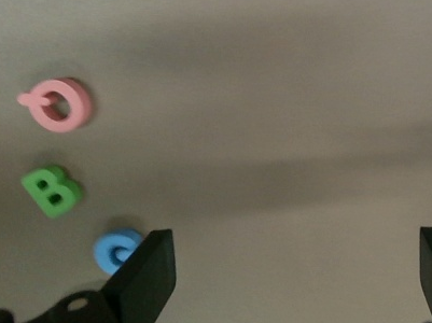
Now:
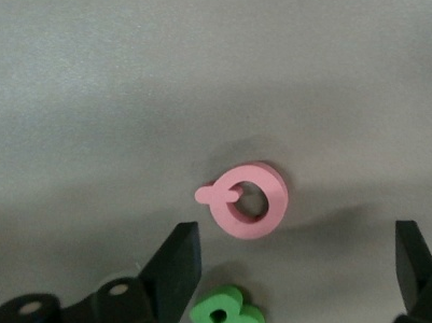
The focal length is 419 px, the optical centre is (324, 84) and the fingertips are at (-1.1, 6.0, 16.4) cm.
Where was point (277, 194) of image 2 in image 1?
[76, 102]
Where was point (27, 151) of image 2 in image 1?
out of view
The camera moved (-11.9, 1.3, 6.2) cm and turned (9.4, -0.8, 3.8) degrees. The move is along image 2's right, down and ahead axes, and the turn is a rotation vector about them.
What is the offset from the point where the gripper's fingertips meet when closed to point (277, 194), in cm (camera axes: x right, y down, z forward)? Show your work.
In image 1: (76, 102)
Lens distortion: small
With the camera's turn undone = (76, 102) rotated by (-9.4, 0.8, -3.8) degrees = (82, 188)
Parallax in x = 82 − 277 = -195 px
Pixels from centre = 82 − 324 = -242 px
Depth = (focal length × move right − pixels from centre × move ahead) / parallax = (419 × (-11.9) − (-242) × 6.2) / (-195) = (-4986.1 − (-1500.4)) / (-195) = -3485.7 / (-195) = 17.9 cm
Right of the camera = (x − centre x) × depth / focal length = (277 − 324) × 17.9 / 419 = -2.0 cm
Down from the camera = (y − centre y) × depth / focal length = (194 − 84) × 17.9 / 419 = 4.7 cm
Offset = (right, down, depth) − fingertips = (-2.0, 4.7, 17.9) − (-1.1, 6.0, 16.4) = (-0.9, -1.3, 1.5) cm
Would closing now pinch that exact spot? no
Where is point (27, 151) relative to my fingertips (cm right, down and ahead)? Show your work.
In image 1: out of view, so can't triangulate
Depth ≈ 18.7 cm
Right of the camera ≈ -13.5 cm
Down from the camera ≈ 3.0 cm
Offset = (right, down, depth) − fingertips = (-13.5, 3.0, 18.7) − (-1.1, 6.0, 16.4) = (-12.4, -3.0, 2.3) cm
Would closing now pinch that exact spot? no
